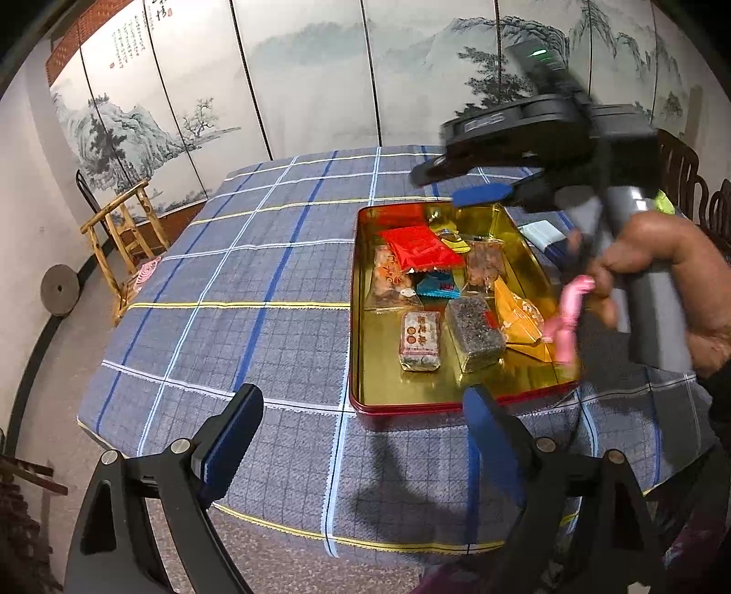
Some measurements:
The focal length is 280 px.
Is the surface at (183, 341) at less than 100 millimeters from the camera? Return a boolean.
false

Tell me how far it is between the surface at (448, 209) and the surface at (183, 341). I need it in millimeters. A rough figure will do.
353 millimeters

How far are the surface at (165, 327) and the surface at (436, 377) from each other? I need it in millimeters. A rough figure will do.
332 millimeters

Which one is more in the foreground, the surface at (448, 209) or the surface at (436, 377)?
the surface at (436, 377)

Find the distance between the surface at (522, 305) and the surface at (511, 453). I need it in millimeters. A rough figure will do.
176 millimeters

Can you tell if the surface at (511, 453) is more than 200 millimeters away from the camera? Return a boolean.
false

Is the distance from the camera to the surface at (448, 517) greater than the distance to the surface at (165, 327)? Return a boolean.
false

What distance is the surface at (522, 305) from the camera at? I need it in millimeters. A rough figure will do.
211 millimeters

